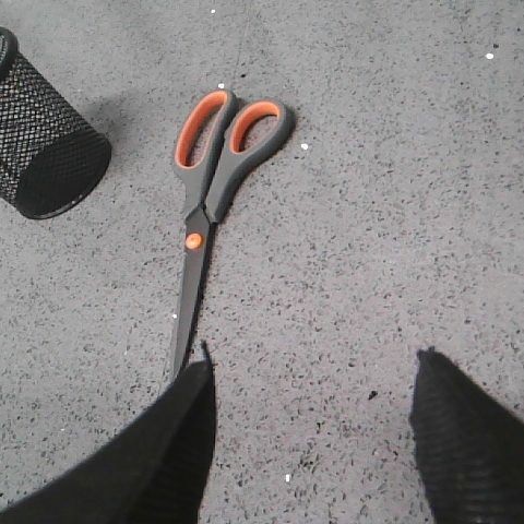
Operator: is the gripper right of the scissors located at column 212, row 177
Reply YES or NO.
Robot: YES.
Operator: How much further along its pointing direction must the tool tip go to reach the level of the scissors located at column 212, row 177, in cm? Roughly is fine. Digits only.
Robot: 23
